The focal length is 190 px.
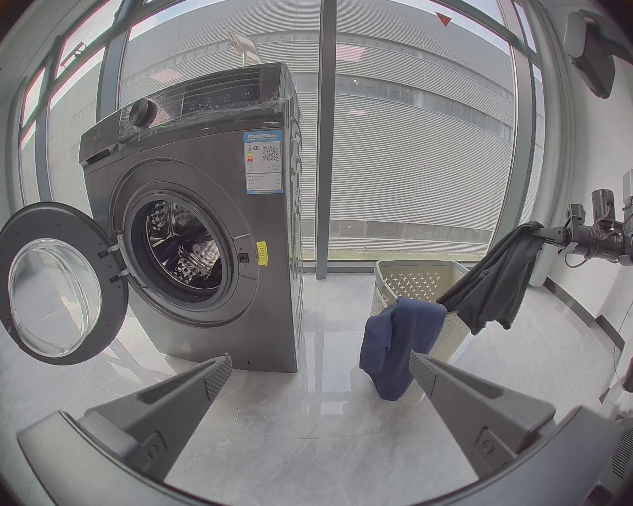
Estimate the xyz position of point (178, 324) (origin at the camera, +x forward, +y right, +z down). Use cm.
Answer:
(48.8, -43.4, 22.0)

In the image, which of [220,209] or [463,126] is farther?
[463,126]

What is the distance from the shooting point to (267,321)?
0.468m

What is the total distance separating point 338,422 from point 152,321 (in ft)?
2.264

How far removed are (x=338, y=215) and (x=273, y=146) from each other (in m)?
0.907

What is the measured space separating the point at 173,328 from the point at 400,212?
1325 millimetres

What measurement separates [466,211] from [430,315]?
122.6 centimetres

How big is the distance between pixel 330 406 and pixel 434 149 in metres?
1.431

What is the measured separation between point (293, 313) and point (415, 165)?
113.5 cm

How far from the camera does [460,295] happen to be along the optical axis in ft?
1.306

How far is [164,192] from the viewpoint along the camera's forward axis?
0.327 meters

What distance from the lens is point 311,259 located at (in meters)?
1.259

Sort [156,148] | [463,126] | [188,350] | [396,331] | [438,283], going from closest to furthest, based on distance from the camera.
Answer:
[156,148] < [396,331] < [188,350] < [438,283] < [463,126]

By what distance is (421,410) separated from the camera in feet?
1.466

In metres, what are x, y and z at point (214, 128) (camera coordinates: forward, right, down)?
(0.274, -0.179, -0.222)

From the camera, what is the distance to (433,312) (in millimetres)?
408

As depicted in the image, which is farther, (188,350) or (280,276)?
(188,350)

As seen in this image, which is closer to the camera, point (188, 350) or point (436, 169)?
point (188, 350)

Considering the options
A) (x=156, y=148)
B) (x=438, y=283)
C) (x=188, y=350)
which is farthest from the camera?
(x=438, y=283)

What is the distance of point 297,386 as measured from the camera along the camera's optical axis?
0.557 m

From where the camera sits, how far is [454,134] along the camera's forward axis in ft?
3.084

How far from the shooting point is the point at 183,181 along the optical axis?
32.2 centimetres

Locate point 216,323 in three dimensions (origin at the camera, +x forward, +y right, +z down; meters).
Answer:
(0.487, -0.291, 0.201)
